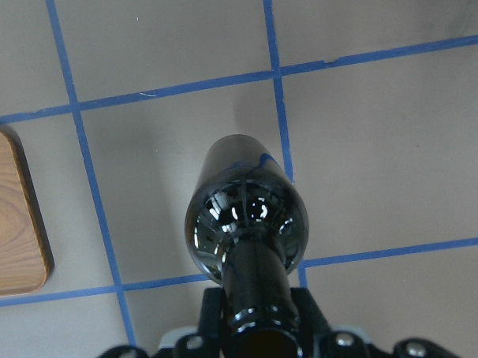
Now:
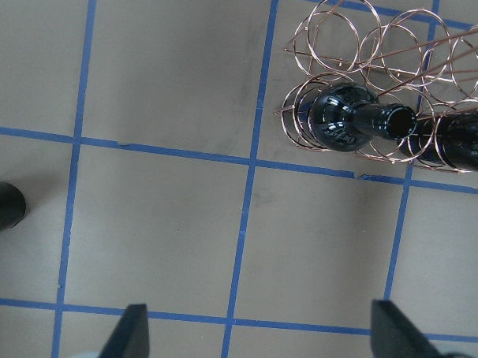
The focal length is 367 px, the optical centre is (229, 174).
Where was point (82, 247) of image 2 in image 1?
[309, 194]
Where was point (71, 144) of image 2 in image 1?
[271, 79]
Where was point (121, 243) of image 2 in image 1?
[351, 178]
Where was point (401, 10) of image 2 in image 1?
out of view
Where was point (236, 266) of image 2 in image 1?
out of view
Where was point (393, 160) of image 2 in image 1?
out of view
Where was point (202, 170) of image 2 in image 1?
[432, 65]
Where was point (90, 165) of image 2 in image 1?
[297, 97]
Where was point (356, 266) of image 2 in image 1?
out of view
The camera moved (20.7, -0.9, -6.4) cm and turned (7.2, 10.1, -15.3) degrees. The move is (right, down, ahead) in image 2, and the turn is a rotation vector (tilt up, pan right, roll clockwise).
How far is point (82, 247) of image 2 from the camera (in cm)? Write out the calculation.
Match in image 1: (309, 194)
Lens distortion: small
With the camera's turn undone = (309, 194) rotated by (-7.2, -10.1, 15.3) degrees = (230, 251)
Disparity in x = 230 - 82 = 148 px
Pixels from centre = 230 - 229 = 1 px
Depth = (focal length × move right - pixels from centre × move ahead) / disparity = (367 × 20.7 - 1 × (-6.4)) / 148 = (7596.9 - (-6.4)) / 148 = 7603.3 / 148 = 51.4 cm
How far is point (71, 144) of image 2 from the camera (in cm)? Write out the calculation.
Match in image 1: (271, 79)
Lens distortion: small
With the camera's turn undone = (271, 79) rotated by (-7.2, -10.1, 15.3) degrees = (223, 133)
Disparity in x = 223 - 71 = 152 px
Pixels from centre = 223 - 229 = -6 px
Depth = (focal length × move right - pixels from centre × move ahead) / disparity = (367 × 20.7 - (-6) × (-6.4)) / 152 = (7596.9 - 38.4) / 152 = 7558.5 / 152 = 49.7 cm
